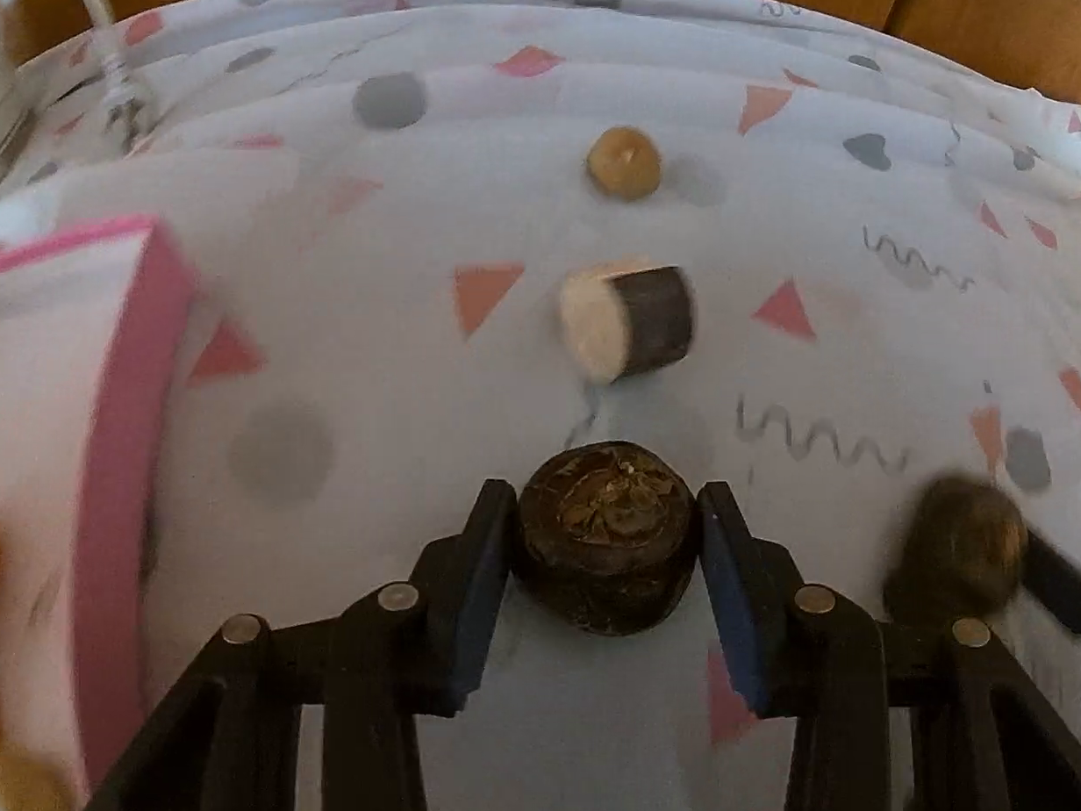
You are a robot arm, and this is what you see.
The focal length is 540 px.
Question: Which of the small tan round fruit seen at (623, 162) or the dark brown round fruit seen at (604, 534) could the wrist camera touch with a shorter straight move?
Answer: the dark brown round fruit

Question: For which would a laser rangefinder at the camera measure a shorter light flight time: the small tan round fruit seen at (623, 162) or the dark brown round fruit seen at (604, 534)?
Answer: the dark brown round fruit

